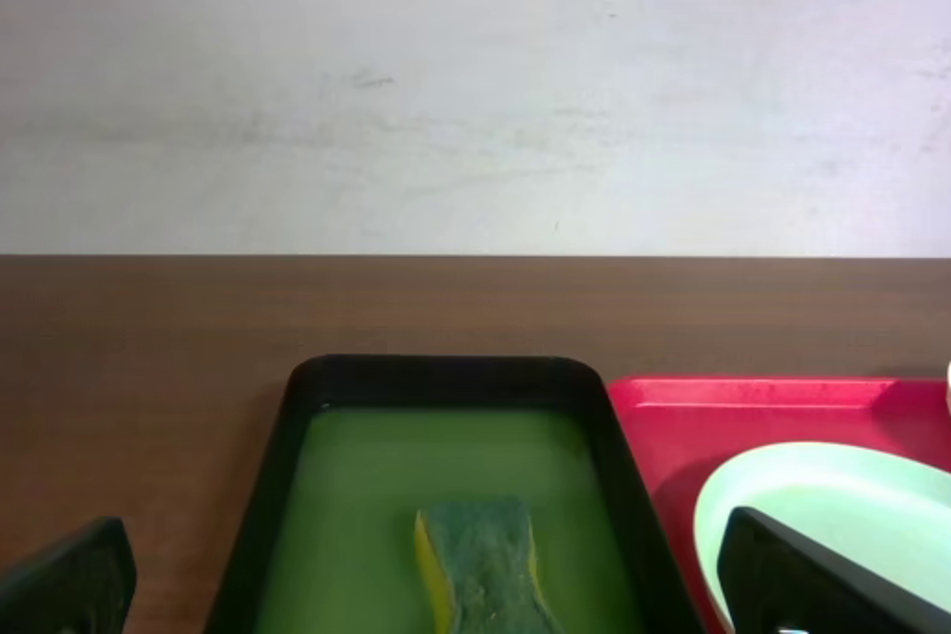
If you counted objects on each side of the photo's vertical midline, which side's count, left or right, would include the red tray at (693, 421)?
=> right
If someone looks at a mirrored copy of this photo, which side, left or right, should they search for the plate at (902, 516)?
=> left
